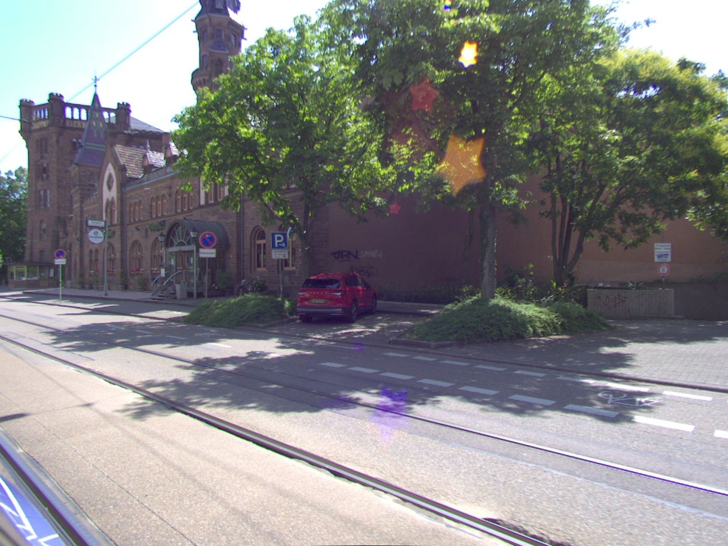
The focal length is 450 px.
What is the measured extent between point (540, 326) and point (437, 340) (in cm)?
286

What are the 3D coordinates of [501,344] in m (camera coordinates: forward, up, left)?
(9.69, -1.49, -2.95)

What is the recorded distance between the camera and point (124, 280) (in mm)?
37133

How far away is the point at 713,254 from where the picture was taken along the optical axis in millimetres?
32781

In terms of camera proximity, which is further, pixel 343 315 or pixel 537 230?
pixel 537 230

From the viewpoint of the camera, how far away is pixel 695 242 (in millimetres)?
31993

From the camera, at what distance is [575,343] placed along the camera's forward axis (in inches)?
375

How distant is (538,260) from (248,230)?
16914mm

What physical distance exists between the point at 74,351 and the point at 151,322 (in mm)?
8108

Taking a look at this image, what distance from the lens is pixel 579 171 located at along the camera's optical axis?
1651cm

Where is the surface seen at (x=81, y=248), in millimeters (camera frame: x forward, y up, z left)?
(44272, 2301, 27224)

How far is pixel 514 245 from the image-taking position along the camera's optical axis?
26.2 m

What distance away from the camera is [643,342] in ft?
31.4

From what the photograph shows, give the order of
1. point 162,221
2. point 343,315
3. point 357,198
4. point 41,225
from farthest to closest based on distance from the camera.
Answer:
1. point 41,225
2. point 162,221
3. point 357,198
4. point 343,315

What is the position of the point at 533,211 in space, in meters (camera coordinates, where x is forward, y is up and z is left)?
(26.74, 3.55, -10.10)

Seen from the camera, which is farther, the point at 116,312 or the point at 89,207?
the point at 89,207

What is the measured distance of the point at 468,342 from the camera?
32.1 feet

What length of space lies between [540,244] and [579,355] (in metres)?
19.7

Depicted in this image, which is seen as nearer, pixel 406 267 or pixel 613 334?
pixel 613 334

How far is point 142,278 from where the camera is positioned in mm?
34331

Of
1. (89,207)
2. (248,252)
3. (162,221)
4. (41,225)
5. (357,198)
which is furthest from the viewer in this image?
(41,225)

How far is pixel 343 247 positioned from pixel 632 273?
791 inches

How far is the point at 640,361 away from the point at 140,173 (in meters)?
40.3
